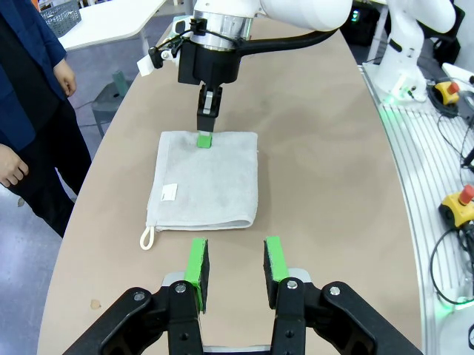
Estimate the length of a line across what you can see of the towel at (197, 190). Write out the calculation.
Actual span ≈ 17.4 cm
Opposite edges: (152, 190), (257, 190)
Apparent span = 257 − 152 = 105 px
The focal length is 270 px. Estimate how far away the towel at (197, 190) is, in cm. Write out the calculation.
Depth = focal length × actual span ÷ apparent span = 270 × 17.4 ÷ 105 = 44.7 cm
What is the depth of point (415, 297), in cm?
32.1
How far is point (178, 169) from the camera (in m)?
0.451
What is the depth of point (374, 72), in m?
0.827
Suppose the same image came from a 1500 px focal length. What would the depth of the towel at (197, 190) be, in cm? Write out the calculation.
Depth = focal length × actual span ÷ apparent span = 1500 × 17.4 ÷ 105 = 248.6 cm
